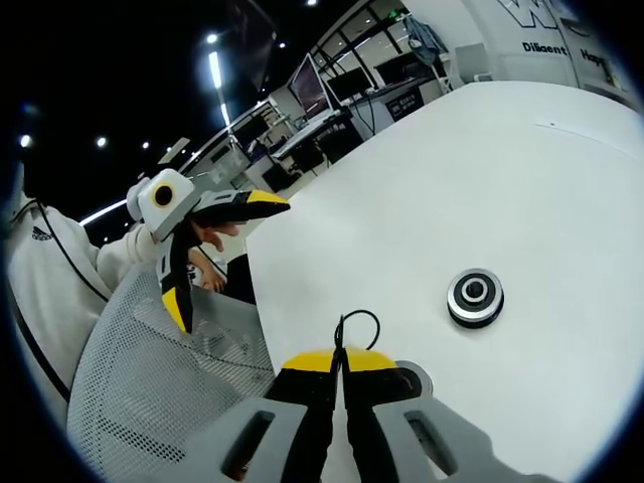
the spot at 448,97/the spot at 331,293 farther from lens: spot at 448,97
range offset the spot at 413,105 behind the spot at 159,278 (centimetres): 151.8
the spot at 298,282-the spot at 211,109 closer to camera: spot at 298,282
